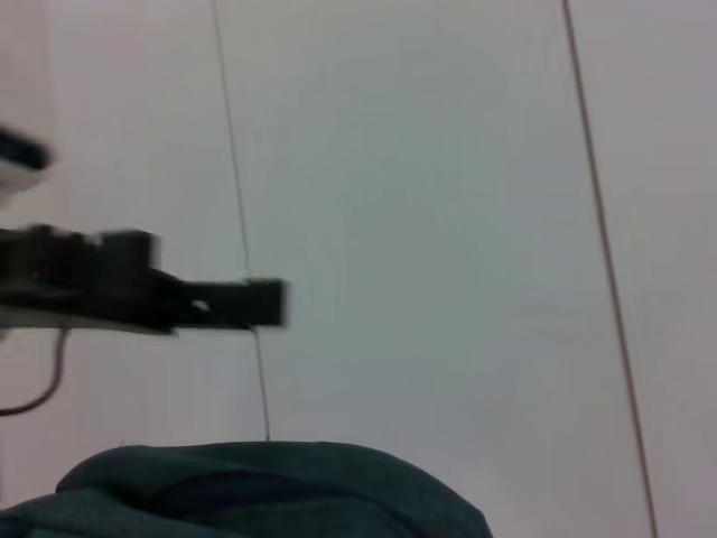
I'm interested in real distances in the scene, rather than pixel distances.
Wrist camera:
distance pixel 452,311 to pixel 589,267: 4.8 inches
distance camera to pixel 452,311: 22.5 inches
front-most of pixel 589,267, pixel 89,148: pixel 589,267
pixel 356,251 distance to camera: 25.1 inches
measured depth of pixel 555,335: 20.2 inches
